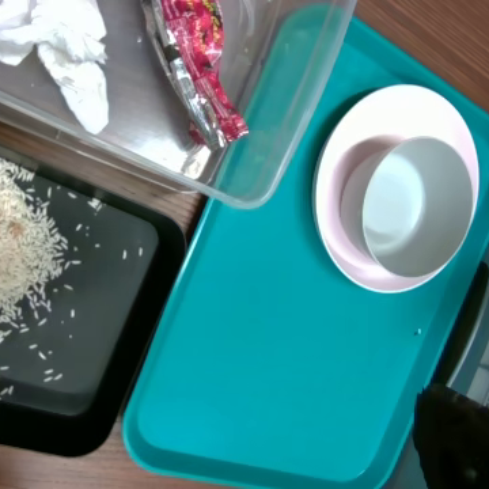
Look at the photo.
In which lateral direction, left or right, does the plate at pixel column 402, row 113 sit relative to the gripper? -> right
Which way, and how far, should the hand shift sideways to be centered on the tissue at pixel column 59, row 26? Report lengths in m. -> left 0.087
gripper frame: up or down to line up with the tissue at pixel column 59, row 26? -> up
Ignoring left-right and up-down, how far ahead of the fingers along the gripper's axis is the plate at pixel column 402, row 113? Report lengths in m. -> 0.340
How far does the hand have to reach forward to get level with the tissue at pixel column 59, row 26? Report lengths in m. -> 0.218
